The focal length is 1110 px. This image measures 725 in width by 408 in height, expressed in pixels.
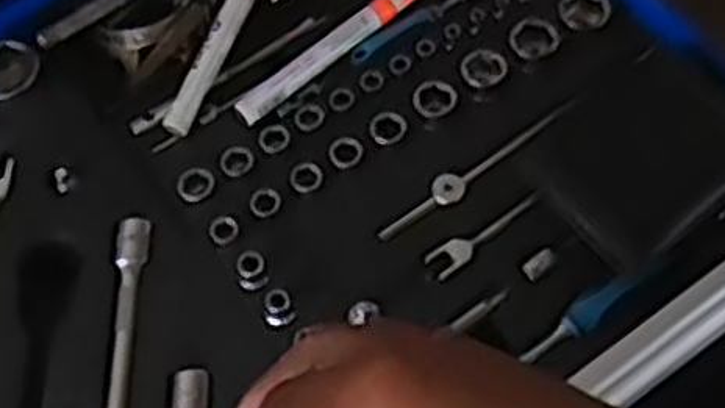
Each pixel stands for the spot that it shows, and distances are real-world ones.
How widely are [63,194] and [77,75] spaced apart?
3.17 inches

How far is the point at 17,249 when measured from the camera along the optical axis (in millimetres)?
616

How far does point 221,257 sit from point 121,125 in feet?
0.364

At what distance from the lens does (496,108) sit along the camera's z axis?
0.635 metres

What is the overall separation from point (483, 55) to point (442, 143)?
0.194ft

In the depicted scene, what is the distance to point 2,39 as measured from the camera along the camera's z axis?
0.675 metres

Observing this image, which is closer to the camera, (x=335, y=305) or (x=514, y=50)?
(x=335, y=305)

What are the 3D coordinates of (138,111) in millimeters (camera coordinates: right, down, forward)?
(-131, -54, 647)

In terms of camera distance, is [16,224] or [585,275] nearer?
[585,275]

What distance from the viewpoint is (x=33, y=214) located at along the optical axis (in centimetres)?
62.4

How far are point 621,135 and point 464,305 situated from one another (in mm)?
129

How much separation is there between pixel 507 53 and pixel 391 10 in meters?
0.077

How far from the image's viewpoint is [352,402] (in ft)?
1.161

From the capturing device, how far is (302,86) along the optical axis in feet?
2.113

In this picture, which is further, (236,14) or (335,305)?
(236,14)

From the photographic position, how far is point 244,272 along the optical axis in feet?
1.916

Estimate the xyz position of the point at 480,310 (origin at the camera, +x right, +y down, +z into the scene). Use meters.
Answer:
(0.061, 0.055, 0.574)

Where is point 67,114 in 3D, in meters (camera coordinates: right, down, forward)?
(-0.173, -0.052, 0.653)

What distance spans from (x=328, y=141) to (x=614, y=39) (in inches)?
6.89

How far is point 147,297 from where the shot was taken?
594 mm

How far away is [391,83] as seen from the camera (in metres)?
0.634
